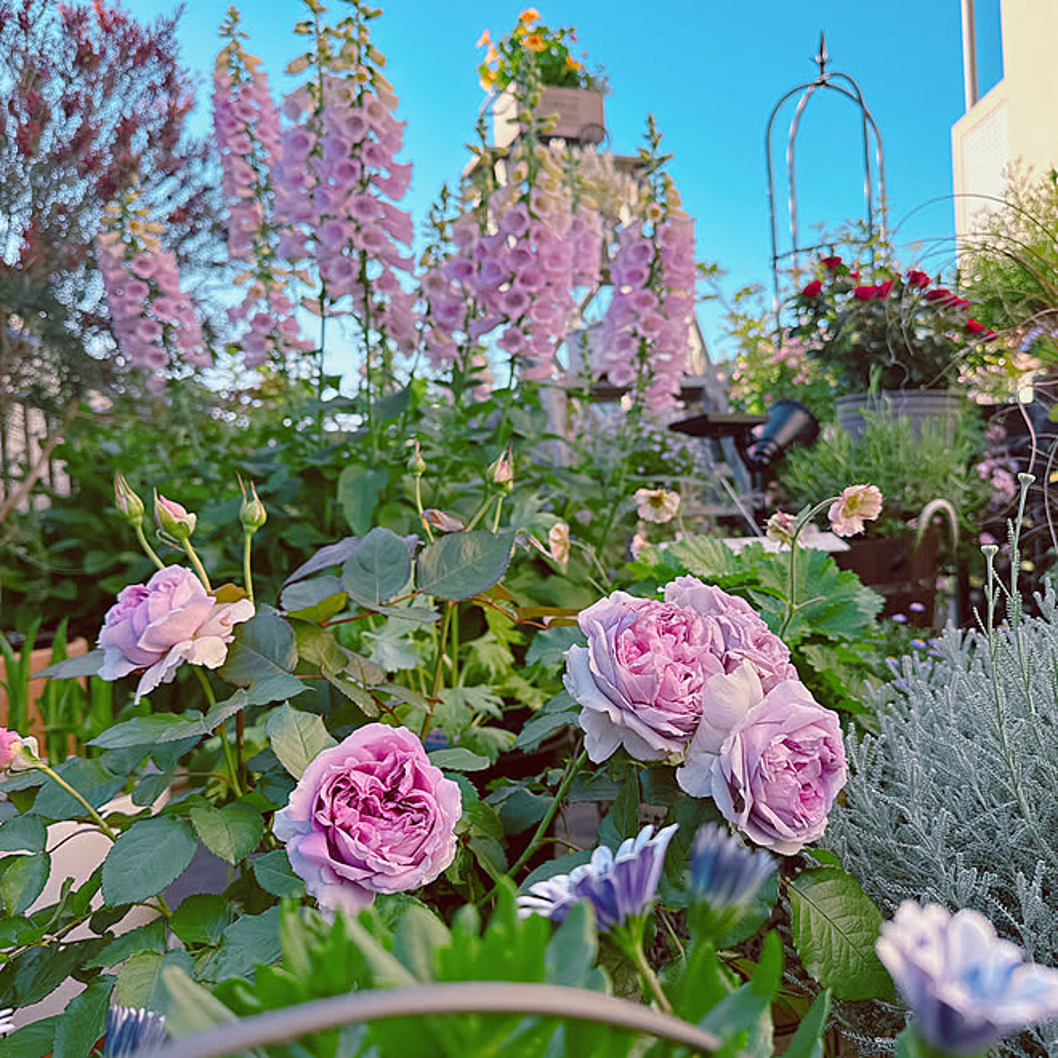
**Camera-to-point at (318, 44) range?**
1.93 m

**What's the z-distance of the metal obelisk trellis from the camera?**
3.65 m

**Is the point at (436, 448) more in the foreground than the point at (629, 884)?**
nope

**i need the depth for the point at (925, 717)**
1.25 m

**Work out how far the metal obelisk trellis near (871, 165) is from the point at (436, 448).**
2.38 m

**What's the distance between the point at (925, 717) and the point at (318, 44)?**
1.43 m

